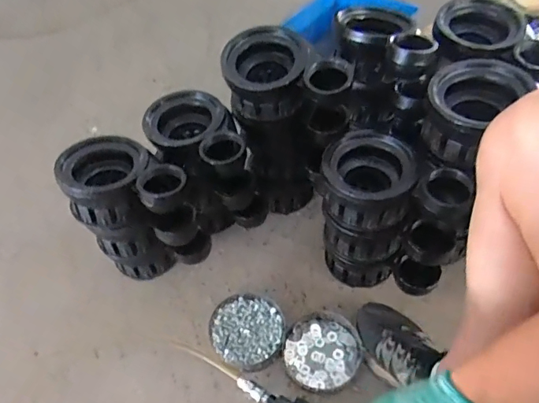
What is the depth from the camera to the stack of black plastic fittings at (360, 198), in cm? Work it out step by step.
Edges: (378, 132), (340, 281)
Actual size across the line of sight: about 27.5 cm
Size in pixels = sqrt((378 - 340)^2 + (281 - 132)^2) = 154 px
Focal length: about 450 px
Distance from the camera = focal length * actual size / size in pixels = 450 * 27.5 / 154 = 80.4 cm
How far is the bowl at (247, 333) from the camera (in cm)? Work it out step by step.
Edges: (247, 293), (247, 371)
Actual size across the line of sight: about 14.1 cm
Size in pixels = 371 - 293 = 78 px
Distance from the camera = focal length * actual size / size in pixels = 450 * 14.1 / 78 = 81.3 cm
